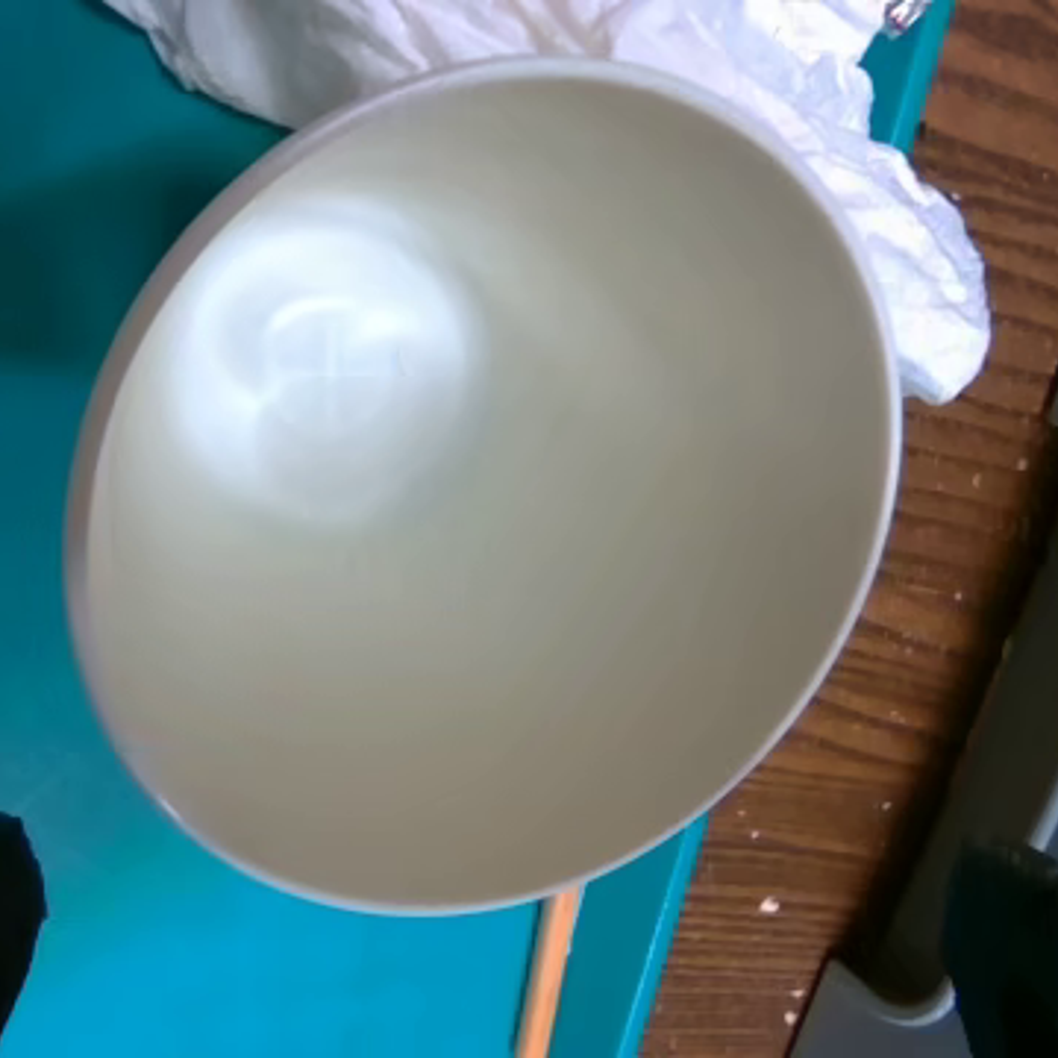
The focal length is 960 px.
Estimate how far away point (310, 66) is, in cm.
12.1
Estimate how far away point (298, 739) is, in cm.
10.0
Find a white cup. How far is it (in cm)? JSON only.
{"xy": [486, 468], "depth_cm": 13.3}
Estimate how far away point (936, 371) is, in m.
0.123
